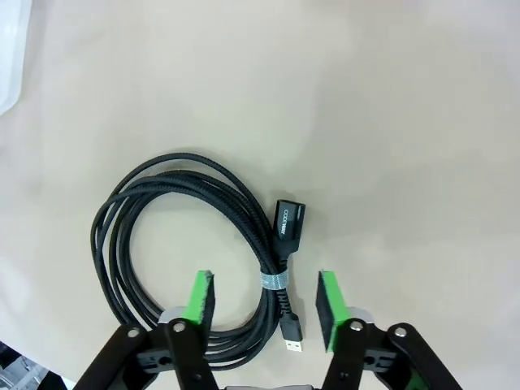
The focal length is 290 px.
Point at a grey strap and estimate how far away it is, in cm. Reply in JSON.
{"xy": [271, 282], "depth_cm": 18.0}
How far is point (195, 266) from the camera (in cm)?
20.9
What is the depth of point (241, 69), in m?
0.168
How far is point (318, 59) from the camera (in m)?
0.158
